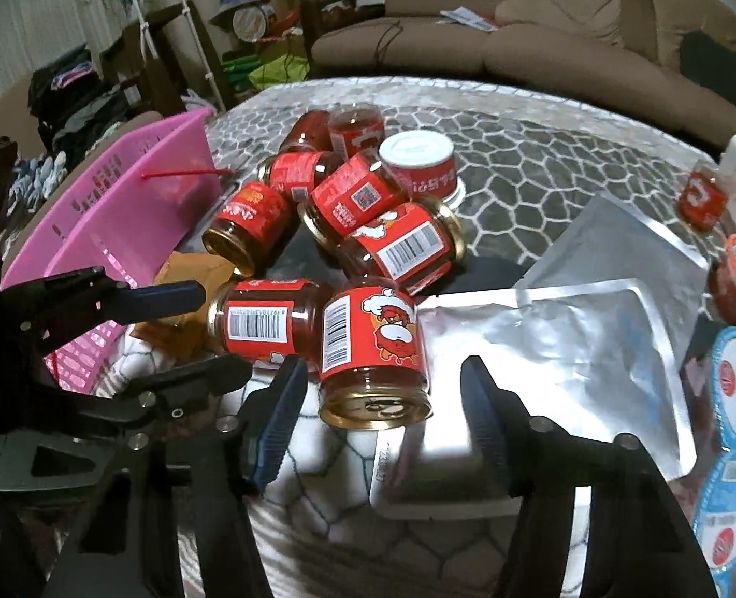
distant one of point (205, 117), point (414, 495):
point (205, 117)
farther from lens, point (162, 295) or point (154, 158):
point (154, 158)
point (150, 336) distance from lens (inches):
7.2
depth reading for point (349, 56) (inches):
32.4
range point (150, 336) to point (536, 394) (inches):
9.3
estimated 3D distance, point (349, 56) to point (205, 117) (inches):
33.0
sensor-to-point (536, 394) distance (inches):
5.3
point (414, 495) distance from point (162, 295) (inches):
6.5
